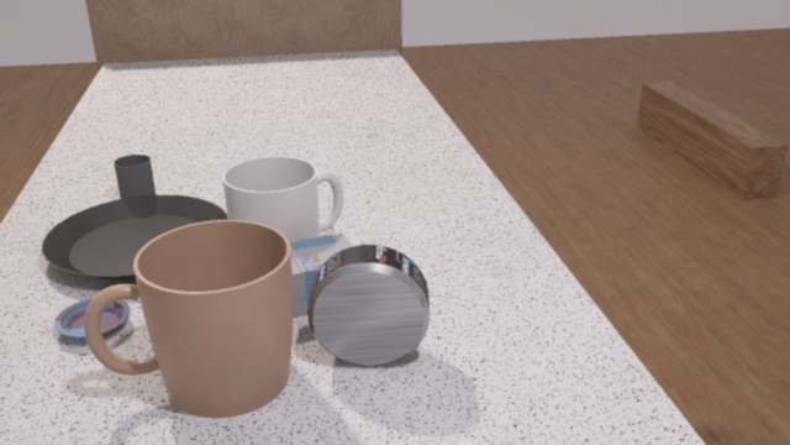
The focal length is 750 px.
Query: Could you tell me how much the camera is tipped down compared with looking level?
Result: 26 deg.
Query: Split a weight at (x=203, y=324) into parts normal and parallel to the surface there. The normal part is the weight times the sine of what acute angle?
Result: 1 deg.
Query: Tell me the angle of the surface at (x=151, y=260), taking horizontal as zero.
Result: 89 deg.
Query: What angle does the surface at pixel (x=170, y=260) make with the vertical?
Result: 1 deg.
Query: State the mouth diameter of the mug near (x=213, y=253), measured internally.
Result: 94mm.
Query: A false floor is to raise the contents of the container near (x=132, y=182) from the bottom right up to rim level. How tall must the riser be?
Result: 43mm.
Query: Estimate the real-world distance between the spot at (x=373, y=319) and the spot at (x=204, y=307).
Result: 123mm.
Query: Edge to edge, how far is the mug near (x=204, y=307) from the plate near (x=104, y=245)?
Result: 100mm.
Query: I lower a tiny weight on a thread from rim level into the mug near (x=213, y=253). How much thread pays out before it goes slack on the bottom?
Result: 96mm.
